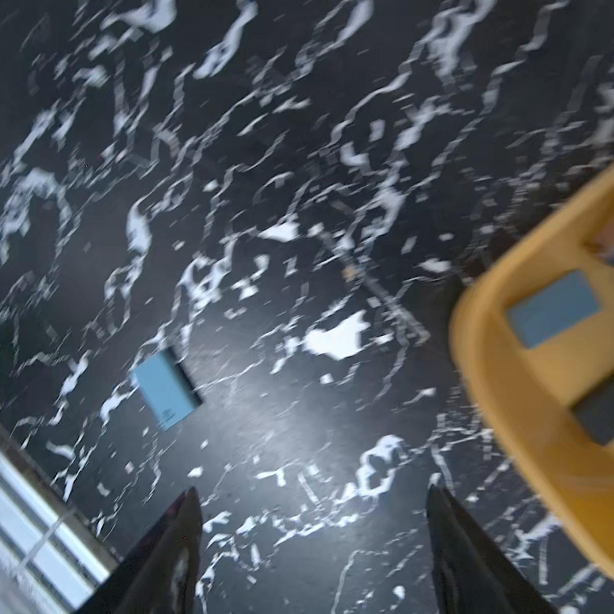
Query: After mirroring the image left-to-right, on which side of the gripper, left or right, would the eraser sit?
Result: right
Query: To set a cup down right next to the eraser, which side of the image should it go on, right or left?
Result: left
